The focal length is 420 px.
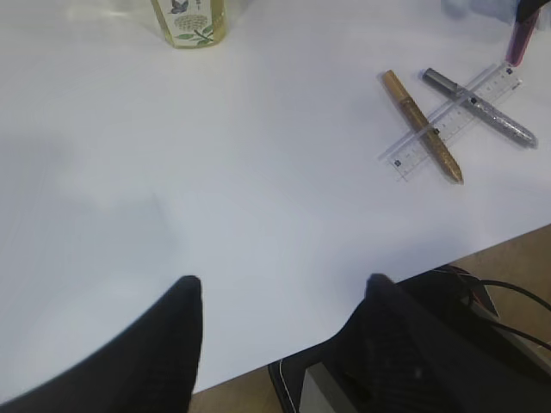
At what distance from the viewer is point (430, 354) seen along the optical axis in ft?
0.260

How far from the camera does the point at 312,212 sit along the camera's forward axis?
39.6 cm

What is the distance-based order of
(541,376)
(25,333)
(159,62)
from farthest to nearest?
1. (541,376)
2. (159,62)
3. (25,333)

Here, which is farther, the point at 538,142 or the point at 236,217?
the point at 538,142

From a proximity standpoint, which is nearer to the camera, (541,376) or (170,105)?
(170,105)

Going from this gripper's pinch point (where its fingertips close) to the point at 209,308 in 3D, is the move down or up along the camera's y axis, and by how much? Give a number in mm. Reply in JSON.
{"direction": "down", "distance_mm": 71}

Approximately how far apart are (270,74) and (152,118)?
0.398ft

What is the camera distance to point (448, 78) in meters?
0.428

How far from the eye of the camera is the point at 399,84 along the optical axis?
0.413 metres

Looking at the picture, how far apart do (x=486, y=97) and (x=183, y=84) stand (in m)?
0.298

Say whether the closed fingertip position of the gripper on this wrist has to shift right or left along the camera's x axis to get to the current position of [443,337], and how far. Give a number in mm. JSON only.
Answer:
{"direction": "right", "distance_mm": 31}

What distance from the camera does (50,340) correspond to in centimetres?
36.3

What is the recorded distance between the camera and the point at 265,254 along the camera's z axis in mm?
387

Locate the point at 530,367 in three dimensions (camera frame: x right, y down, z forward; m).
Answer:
(0.379, 0.261, 0.635)

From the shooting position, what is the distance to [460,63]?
431 mm

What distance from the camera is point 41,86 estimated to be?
400 mm

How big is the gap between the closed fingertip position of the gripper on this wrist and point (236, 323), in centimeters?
27.1

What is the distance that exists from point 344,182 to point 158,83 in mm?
202

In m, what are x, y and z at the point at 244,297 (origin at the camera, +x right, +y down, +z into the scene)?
(-0.028, 0.094, 0.379)

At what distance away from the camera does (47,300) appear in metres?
0.368

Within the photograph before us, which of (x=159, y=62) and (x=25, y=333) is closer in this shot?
(x=25, y=333)

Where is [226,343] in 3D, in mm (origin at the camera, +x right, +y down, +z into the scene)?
(-43, 132, 372)

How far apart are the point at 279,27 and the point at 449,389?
0.408 m

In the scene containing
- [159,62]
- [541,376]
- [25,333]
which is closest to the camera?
[25,333]

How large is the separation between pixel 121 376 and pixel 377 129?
0.377 m

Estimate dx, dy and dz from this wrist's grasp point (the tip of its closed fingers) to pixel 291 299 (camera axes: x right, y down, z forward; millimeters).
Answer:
(12, 65, 261)

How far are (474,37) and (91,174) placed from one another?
40.0 cm
